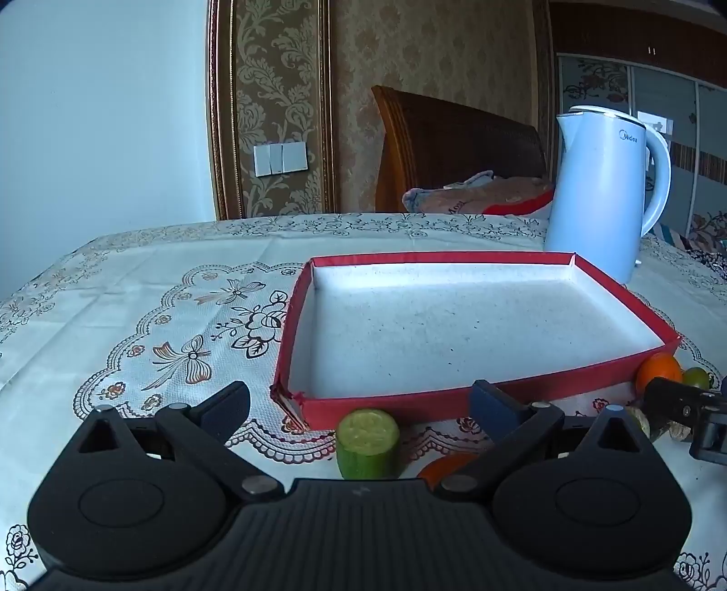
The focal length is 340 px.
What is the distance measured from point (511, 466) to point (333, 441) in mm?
135

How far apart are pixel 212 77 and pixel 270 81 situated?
180 millimetres

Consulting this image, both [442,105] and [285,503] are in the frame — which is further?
[442,105]

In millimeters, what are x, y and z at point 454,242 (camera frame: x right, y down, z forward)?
(140, -91, 493)

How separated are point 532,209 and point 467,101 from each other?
0.763 meters

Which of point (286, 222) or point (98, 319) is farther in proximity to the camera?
point (286, 222)

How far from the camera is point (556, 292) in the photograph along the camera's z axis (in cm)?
33.4

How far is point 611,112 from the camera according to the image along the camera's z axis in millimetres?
295

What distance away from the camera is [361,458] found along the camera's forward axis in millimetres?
147

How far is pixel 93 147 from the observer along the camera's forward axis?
61.7 centimetres

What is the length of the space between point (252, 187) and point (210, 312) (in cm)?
69.1

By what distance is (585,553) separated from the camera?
35 millimetres

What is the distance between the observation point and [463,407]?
185 mm

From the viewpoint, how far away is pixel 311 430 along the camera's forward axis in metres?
0.190

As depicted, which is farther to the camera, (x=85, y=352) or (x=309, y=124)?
(x=309, y=124)

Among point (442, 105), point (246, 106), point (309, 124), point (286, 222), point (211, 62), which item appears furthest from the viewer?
point (442, 105)

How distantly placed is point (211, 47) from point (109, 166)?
0.408 metres

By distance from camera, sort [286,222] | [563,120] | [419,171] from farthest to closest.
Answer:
[419,171], [286,222], [563,120]

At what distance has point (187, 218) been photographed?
0.831 meters

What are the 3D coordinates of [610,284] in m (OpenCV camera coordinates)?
(0.271, -0.019, 0.296)

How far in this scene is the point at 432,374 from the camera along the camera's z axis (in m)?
0.234

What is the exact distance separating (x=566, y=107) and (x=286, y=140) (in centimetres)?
340.2

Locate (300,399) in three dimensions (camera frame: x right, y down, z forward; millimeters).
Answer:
(-30, 49, 167)
